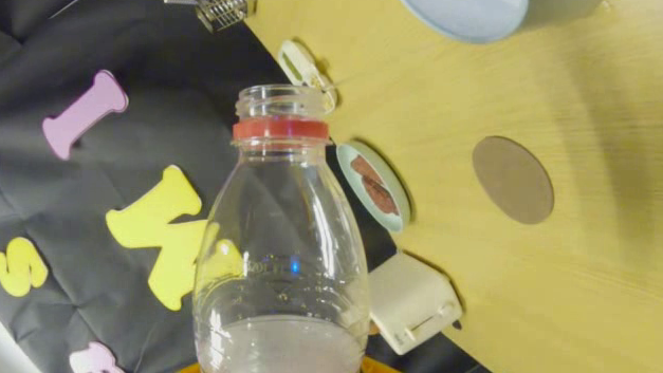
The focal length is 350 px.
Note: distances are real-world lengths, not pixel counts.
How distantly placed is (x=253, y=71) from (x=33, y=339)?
137.1 centimetres

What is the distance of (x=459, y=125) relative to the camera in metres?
0.36

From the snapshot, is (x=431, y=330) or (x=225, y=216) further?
(x=431, y=330)

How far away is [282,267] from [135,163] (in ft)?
2.89

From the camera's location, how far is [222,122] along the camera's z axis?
0.82 metres

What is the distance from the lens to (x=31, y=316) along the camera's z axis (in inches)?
32.58

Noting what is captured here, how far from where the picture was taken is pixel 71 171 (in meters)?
0.81

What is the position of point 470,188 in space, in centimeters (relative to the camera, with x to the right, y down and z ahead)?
(17.5, -0.1, 41.3)

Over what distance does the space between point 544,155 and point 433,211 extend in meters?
0.29

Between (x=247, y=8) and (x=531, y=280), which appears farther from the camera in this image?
(x=247, y=8)

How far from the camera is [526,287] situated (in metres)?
0.40

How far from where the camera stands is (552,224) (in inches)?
11.66

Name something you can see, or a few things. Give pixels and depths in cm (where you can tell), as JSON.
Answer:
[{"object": "little wire basket", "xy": [224, 6]}, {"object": "cream box", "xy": [416, 302], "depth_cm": 55.4}]

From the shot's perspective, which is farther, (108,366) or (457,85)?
(108,366)

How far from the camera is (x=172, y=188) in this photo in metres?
0.82

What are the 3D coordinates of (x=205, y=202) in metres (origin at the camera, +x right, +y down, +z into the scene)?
(-0.313, 0.042, 0.826)

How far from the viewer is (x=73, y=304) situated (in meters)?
0.84

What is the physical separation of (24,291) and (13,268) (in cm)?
10.5
